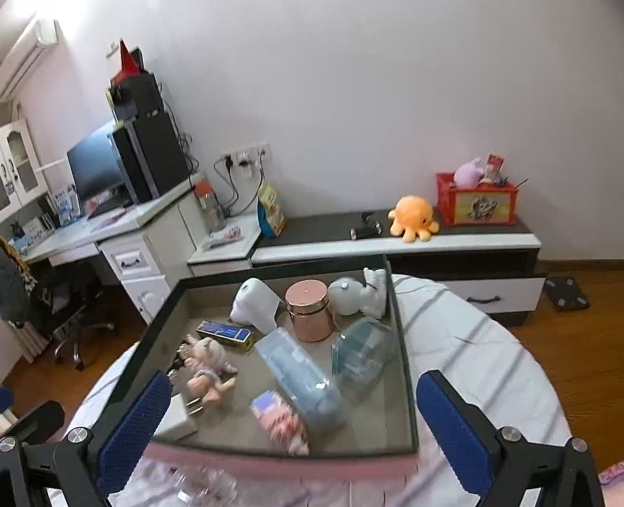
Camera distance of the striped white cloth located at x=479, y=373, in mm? Around 228 millimetres.
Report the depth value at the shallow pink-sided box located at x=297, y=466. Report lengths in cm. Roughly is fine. Around 16 centimetres.
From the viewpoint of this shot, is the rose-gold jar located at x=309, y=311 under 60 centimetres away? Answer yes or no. Yes.
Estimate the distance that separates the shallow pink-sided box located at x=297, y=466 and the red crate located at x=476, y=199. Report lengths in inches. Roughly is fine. Around 45 inches.
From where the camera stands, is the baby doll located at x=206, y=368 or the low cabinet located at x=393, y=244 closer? The baby doll.
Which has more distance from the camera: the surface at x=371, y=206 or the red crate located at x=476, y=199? The surface at x=371, y=206.
